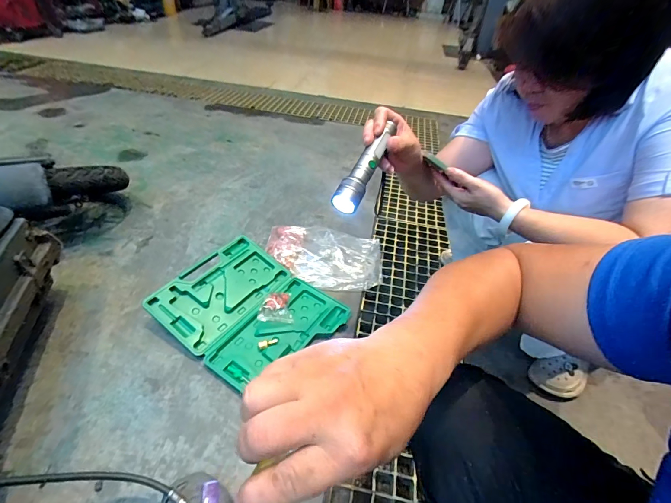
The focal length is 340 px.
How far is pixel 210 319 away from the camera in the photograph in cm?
83.2

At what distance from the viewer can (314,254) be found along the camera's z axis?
3.404 ft

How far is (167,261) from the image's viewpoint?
39.65 inches

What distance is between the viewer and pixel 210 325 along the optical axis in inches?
32.44

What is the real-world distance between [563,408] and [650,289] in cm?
68.4

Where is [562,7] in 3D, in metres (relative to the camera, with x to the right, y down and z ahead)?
(0.374, -0.403, 0.552)

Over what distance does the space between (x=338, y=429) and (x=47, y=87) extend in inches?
105.20

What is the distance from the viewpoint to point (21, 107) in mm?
1770

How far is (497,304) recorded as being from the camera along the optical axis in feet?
1.054

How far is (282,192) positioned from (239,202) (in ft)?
0.587

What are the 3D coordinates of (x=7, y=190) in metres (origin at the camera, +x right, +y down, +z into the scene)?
(-0.817, -0.151, 0.835)

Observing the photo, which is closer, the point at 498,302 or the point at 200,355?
the point at 498,302

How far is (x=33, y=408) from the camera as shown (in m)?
0.674

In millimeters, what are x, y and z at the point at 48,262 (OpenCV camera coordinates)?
(-650, 26, 759)

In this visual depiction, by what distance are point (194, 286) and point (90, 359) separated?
26.4 cm

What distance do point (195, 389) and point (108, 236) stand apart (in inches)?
26.20

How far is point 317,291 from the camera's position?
3.152 ft

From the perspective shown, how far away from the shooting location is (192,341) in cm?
77.2

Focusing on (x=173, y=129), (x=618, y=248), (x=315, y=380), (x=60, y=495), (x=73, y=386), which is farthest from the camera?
(x=173, y=129)

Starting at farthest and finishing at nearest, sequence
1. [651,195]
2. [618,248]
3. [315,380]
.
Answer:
1. [651,195]
2. [618,248]
3. [315,380]

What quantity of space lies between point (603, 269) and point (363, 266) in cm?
79.9

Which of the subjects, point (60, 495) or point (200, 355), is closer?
point (60, 495)

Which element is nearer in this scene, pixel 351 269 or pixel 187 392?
pixel 187 392
